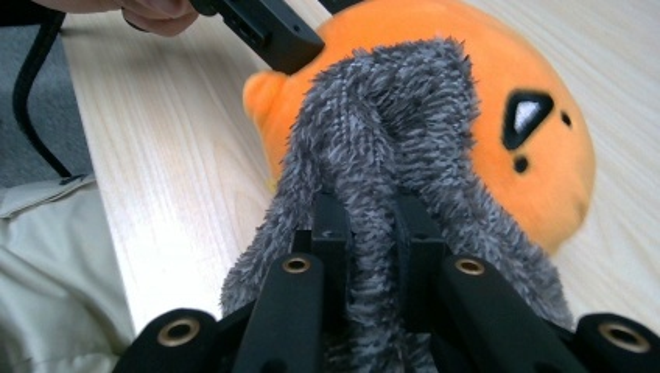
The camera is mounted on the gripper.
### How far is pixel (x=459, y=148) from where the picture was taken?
Maybe 9.8 centimetres.

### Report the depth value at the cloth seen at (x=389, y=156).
Somewhere near 9.6 centimetres.

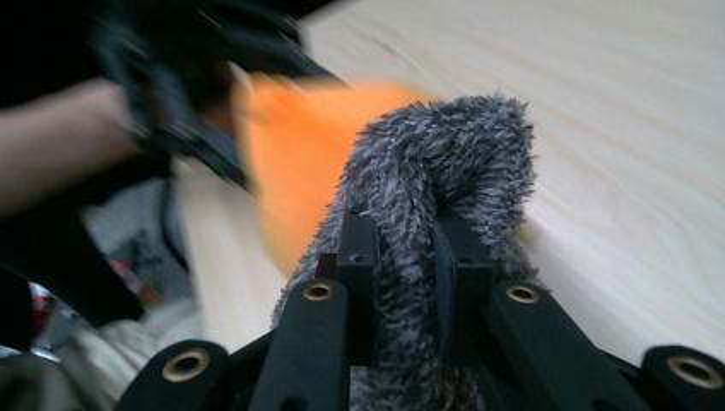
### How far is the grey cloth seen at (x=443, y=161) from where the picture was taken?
Maybe 8.6 centimetres.

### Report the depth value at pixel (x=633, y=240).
Somewhere near 19.4 centimetres.

